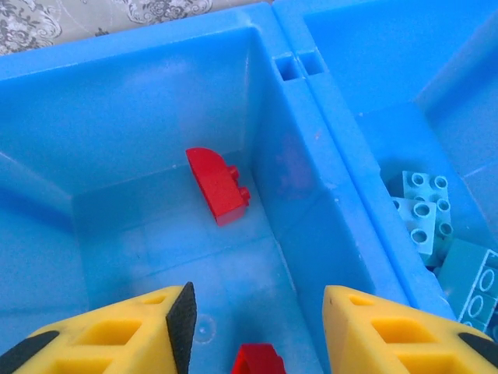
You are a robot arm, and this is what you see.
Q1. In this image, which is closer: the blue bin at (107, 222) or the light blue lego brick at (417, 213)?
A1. Of the blue bin at (107, 222) and the light blue lego brick at (417, 213), nearest the camera position is the light blue lego brick.

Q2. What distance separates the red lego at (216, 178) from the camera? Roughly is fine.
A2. The z-distance from the camera to the red lego at (216, 178) is 19 cm.

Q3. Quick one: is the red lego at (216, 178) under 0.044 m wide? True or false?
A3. true

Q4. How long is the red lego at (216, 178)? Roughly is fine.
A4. The span of the red lego at (216, 178) along its longest direction is 5 cm.

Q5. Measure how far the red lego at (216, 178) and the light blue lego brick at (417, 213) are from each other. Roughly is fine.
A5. A string stretched from the red lego at (216, 178) to the light blue lego brick at (417, 213) would measure 12 cm.

